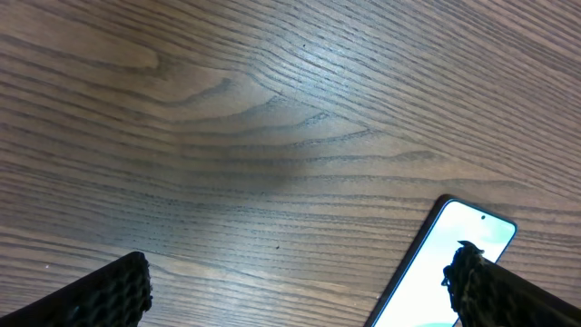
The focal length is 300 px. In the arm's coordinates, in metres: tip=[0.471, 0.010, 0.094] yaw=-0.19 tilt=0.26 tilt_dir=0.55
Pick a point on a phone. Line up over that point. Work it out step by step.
Phone: at (414, 305)
Where the gripper would land: (260, 172)
Error right in the picture ≈ 0.123 m
Error up in the picture ≈ -0.119 m
Picture right, in the arm's axes = (cos(yaw), sin(yaw)) = (cos(-0.19), sin(-0.19)) = (0.982, -0.189)
Picture up, in the arm's axes = (-sin(yaw), cos(yaw)) = (0.189, 0.982)
Move = error right × picture right + error up × picture up = 0.123 × (0.982, -0.189) + (-0.119) × (0.189, 0.982) = (0.098, -0.140) m
New position = tip + move = (0.471, 0.010) + (0.098, -0.140) = (0.569, -0.130) m
Distance to move = √(0.098² + (-0.140)²) = 0.171 m
Already lined up (within 0.02 m)? 0.171 ≥ 0.02, so no
